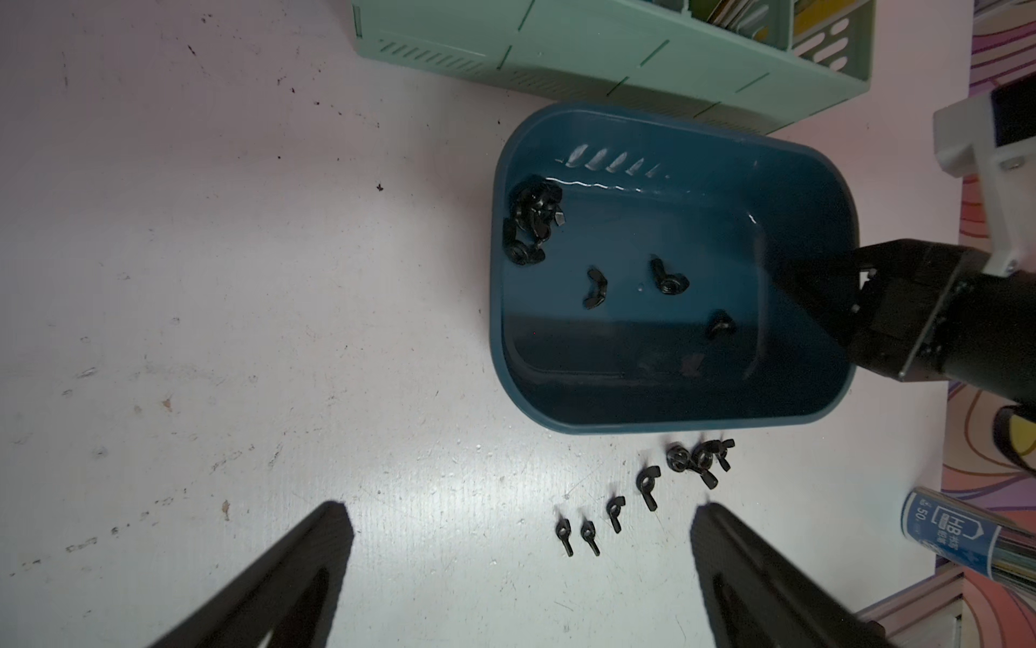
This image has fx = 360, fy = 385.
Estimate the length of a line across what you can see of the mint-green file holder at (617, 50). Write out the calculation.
Actual size ~ 30.7 cm
Edge pixels: (407, 67), (872, 67)
Size in pixels = 872 - 407 = 465 px
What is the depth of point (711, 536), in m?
0.086
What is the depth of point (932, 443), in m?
0.462
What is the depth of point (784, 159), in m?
0.238
